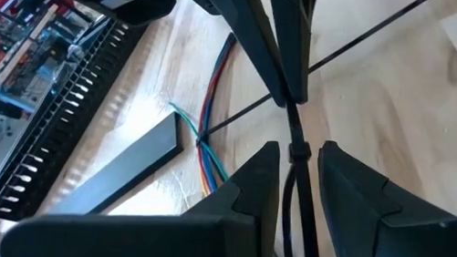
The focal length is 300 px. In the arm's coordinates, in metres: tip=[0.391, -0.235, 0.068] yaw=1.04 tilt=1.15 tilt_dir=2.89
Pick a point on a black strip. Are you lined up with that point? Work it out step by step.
Black strip: at (156, 148)
Spot straight below the gripper: (362, 220)
Gap right in the image ≈ -0.185 m
Gap up in the image ≈ 0.104 m
Image right, in the arm's axes = (cos(yaw), sin(yaw)) = (cos(1.04), sin(1.04)) = (0.506, 0.862)
Image up, in the arm's axes = (-sin(yaw), cos(yaw)) = (-0.862, 0.506)
Move = gap right × image right + gap up × image up = -0.185 × (0.506, 0.862) + 0.104 × (-0.862, 0.506) = (-0.183, -0.107) m
New position = tip + move = (0.391, -0.235) + (-0.183, -0.107) = (0.208, -0.342) m
Distance to move = √((-0.183)² + (-0.107)²) = 0.212 m
Lined up (within 0.02 m)? 0.212 ≥ 0.02, so no
